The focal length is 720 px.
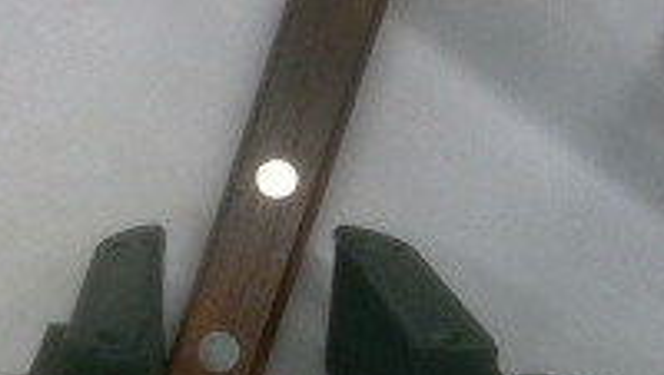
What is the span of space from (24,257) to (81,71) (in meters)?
0.033

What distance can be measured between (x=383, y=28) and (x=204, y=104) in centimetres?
3.4

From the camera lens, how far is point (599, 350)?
11.8cm

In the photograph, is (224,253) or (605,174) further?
(605,174)

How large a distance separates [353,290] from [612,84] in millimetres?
69

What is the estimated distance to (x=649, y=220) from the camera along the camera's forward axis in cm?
12.6

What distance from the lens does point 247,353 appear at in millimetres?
100

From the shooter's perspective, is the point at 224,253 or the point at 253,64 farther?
the point at 253,64

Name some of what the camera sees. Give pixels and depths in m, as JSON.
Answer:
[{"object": "brown wooden handle", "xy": [297, 154], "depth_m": 0.110}]

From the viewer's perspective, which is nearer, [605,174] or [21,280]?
[21,280]

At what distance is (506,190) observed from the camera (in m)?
0.124

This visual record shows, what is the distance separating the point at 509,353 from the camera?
0.116 metres

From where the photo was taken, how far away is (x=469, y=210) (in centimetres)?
12.2

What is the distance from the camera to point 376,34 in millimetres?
129

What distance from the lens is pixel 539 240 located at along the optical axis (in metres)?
0.122

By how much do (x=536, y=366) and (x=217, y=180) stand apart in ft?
0.186

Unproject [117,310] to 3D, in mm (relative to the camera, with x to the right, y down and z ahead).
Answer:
(-23, 13, 74)

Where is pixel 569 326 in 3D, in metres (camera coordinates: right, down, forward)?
(0.035, 0.022, 0.119)
